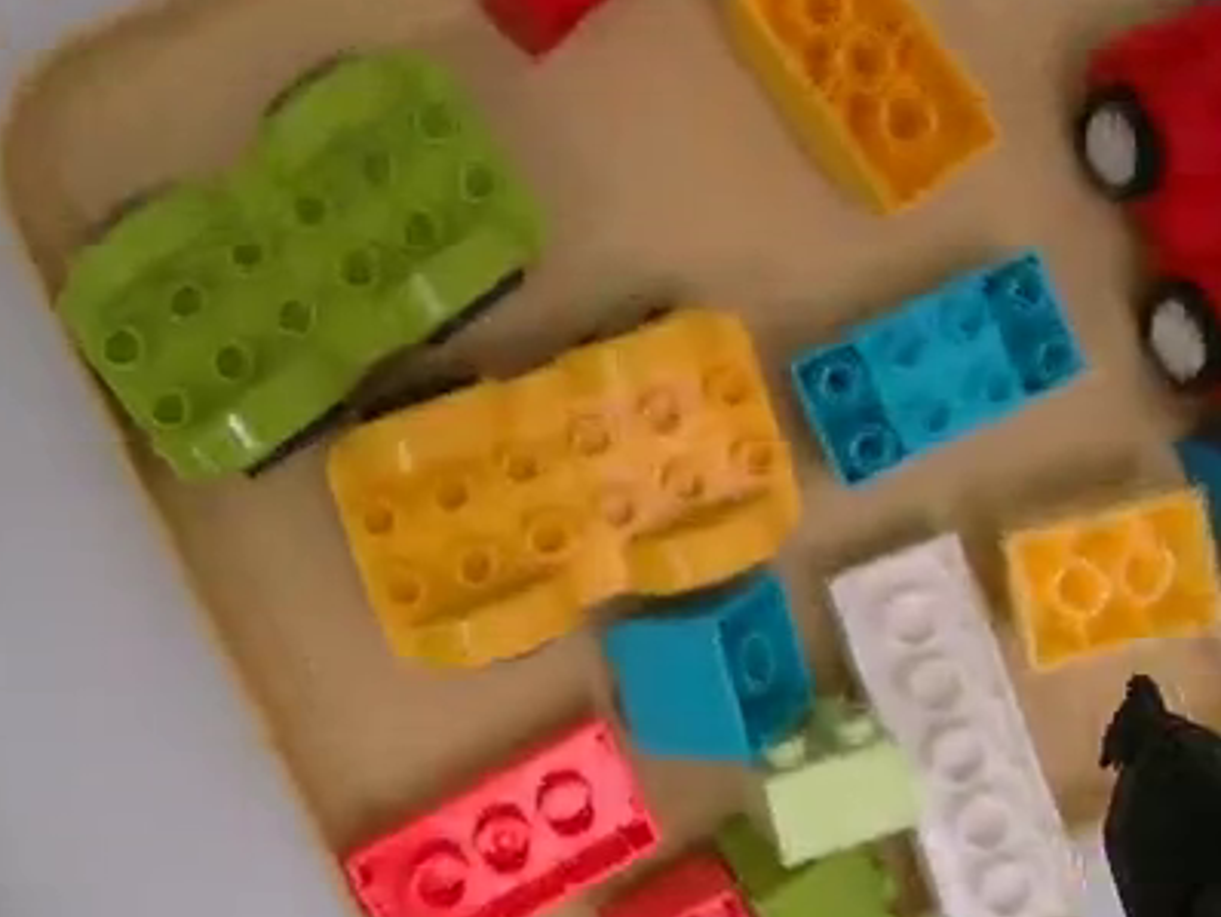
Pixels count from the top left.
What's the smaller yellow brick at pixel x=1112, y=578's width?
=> Probably around 3.2 cm.
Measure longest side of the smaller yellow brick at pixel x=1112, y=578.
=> 5.0 cm or so.
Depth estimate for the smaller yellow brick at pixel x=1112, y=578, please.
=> Depth: 27.0 cm.
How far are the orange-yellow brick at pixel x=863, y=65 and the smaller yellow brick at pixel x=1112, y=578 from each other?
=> I'd say 12.9 cm.
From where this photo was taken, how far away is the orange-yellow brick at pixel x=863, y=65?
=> 27.1 cm, roughly.
